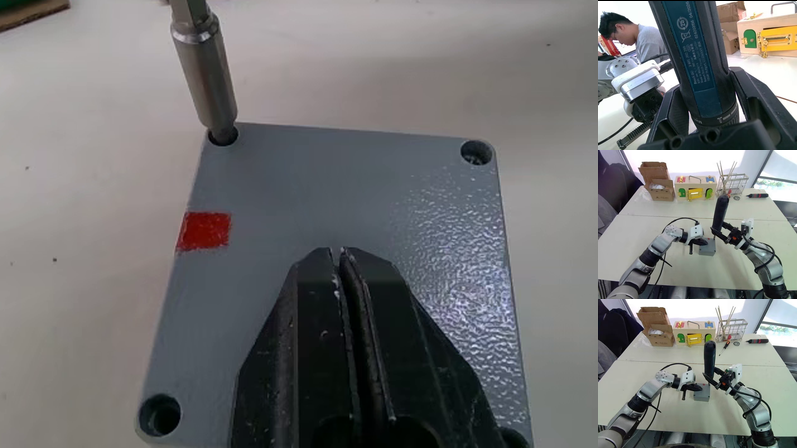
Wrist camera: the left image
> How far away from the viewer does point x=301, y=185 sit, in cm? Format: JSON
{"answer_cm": 11.5}
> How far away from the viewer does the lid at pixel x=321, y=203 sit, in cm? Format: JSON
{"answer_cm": 11.2}
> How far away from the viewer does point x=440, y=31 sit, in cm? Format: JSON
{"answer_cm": 22.8}
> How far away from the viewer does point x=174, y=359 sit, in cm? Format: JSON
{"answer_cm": 9.4}
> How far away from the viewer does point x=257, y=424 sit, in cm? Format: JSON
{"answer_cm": 6.0}
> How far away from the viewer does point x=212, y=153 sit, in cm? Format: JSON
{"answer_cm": 11.9}
